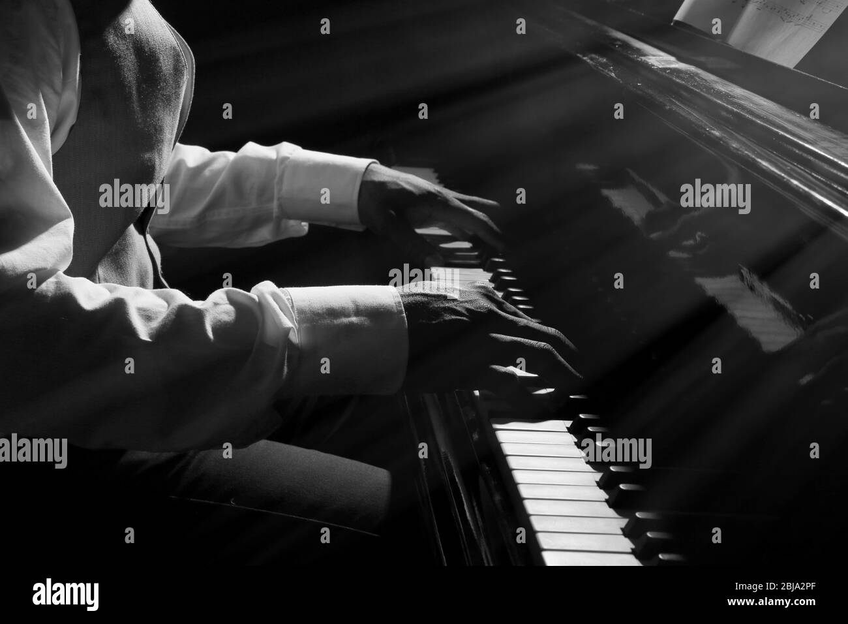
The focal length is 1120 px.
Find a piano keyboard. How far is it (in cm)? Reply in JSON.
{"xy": [553, 455], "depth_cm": 133.7}
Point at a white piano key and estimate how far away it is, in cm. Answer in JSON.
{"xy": [577, 525], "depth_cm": 122.6}
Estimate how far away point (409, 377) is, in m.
1.295
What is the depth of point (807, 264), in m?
1.175
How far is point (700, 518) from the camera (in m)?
1.206
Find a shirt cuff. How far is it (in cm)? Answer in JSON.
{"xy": [348, 341], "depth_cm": 127.2}
